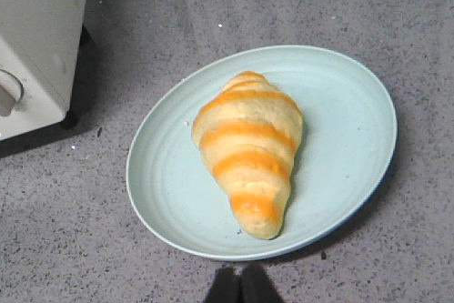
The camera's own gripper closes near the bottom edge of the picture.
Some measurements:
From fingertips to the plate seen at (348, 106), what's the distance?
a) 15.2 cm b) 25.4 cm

b) 25.4 cm

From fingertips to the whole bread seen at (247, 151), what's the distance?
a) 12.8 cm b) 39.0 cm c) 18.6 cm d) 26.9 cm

c) 18.6 cm

